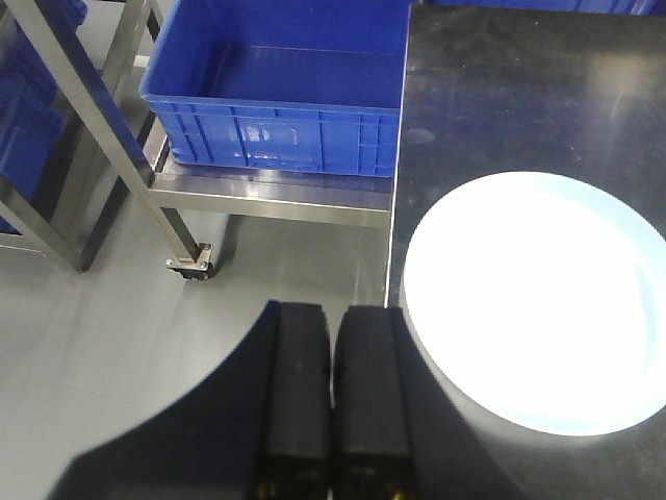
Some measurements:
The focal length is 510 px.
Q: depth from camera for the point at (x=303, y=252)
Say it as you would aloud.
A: One hundred twenty-nine centimetres
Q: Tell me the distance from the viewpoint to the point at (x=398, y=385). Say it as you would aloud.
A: Nine centimetres
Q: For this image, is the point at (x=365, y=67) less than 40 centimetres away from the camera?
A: Nope
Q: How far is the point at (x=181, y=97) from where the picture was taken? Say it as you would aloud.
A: Seventy-nine centimetres
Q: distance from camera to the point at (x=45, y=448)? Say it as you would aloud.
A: One hundred eight centimetres
